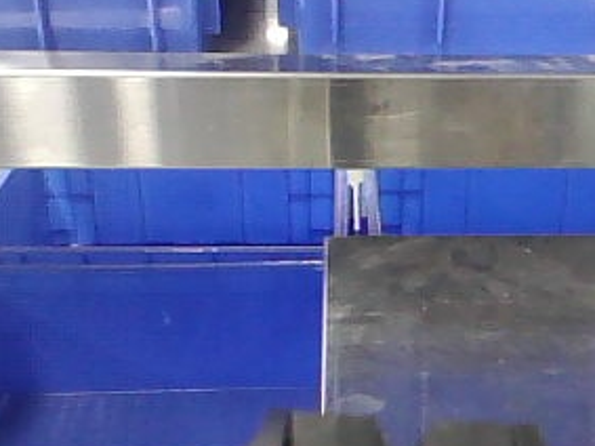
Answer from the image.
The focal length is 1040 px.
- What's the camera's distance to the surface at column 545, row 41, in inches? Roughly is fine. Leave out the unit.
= 25
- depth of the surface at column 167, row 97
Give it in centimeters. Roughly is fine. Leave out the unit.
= 60
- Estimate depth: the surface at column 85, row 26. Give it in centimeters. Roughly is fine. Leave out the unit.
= 64
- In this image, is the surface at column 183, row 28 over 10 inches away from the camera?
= Yes.
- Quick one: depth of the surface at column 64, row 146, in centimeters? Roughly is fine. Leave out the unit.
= 62
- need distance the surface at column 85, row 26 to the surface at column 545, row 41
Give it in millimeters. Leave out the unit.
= 281
